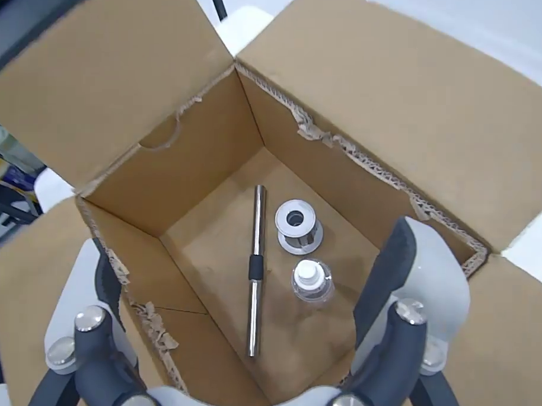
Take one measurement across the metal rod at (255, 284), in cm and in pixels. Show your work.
Real span: about 21.6 cm
Edges: (254, 357), (258, 185)
Span in the image = sqrt((258 - 254)^2 + (357 - 185)^2) = 172 px
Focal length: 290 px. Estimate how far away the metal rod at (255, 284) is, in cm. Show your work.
Distance = focal length * real span / span in the image = 290 * 21.6 / 172 = 36.4 cm
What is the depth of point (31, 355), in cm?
23.3
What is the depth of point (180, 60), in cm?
29.0
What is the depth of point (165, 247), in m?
0.424
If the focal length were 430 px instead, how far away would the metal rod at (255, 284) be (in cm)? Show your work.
Distance = focal length * real span / span in the image = 430 * 21.6 / 172 = 54.0 cm
